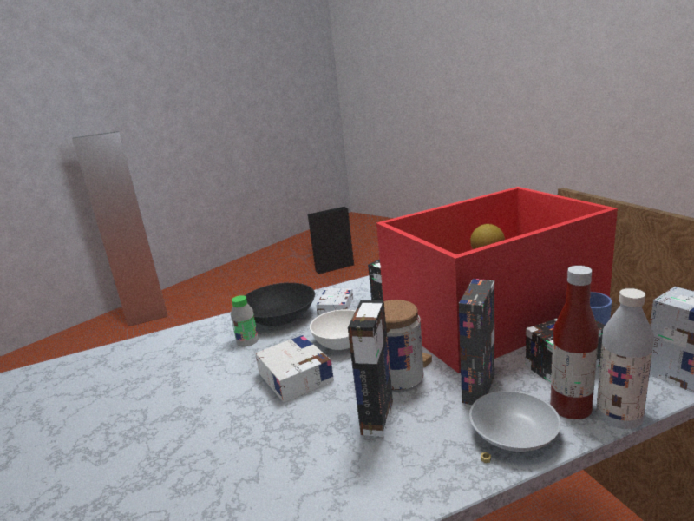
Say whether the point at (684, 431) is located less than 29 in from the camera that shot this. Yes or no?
no
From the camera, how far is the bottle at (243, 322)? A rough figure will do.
Somewhere near 41 in.
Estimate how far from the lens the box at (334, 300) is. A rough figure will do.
About 46 in from the camera.
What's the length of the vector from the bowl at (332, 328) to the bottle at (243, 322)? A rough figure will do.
The distance is about 7 in.
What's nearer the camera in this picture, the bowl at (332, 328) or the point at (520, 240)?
The point at (520, 240) is nearer the lens.
